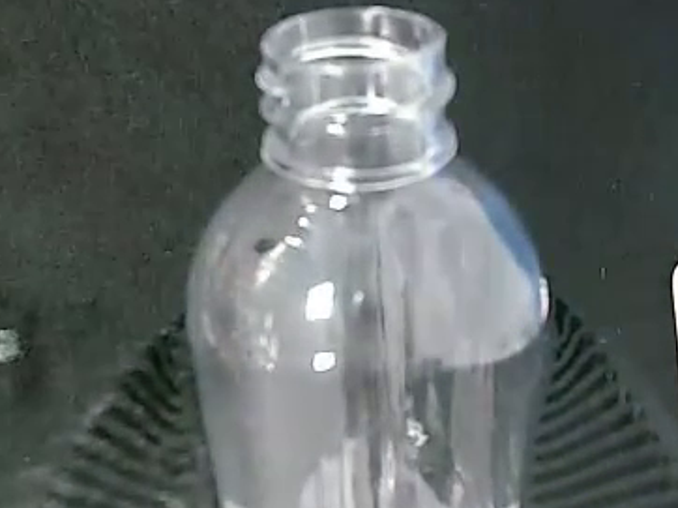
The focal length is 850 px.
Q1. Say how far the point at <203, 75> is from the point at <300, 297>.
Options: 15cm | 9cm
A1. 15cm

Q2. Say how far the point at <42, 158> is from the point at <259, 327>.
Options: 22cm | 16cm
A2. 16cm

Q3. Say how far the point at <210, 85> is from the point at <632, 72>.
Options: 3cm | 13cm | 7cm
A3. 13cm

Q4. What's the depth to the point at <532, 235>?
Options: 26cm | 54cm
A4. 26cm

